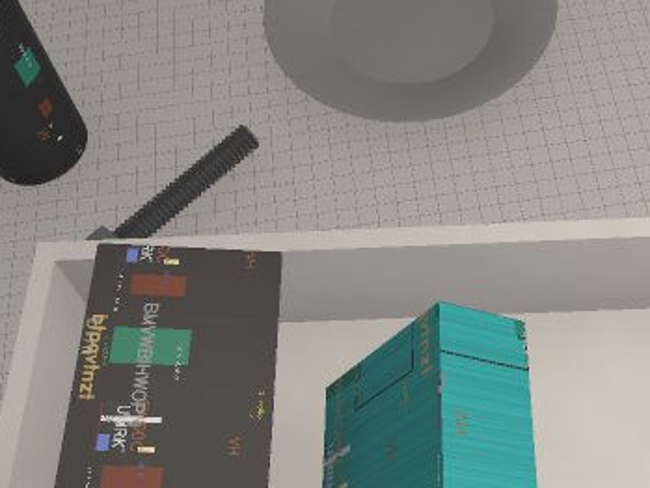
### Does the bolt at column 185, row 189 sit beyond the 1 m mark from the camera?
no

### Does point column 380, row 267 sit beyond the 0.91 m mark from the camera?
no

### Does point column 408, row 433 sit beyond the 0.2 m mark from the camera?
yes

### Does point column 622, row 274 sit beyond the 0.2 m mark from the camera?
yes

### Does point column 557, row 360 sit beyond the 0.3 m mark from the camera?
yes

